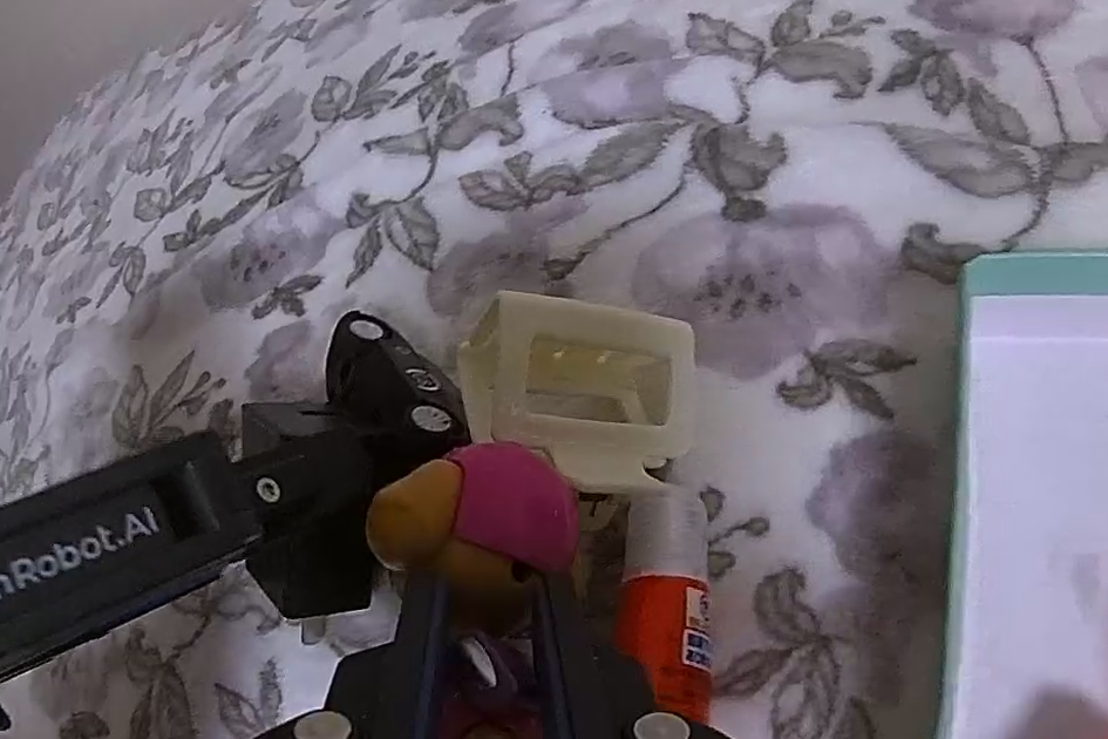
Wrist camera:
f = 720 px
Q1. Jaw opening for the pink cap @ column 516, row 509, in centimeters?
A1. about 2 centimeters

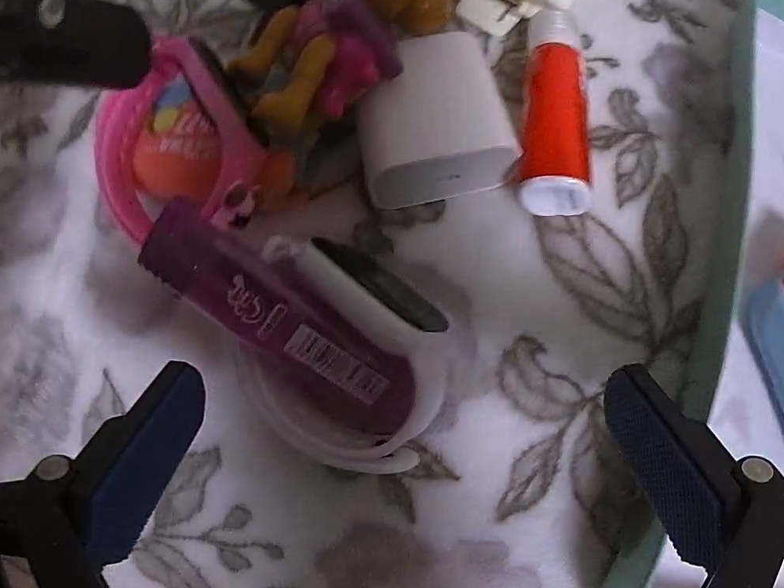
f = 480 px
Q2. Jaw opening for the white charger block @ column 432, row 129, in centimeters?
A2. about 4 centimeters

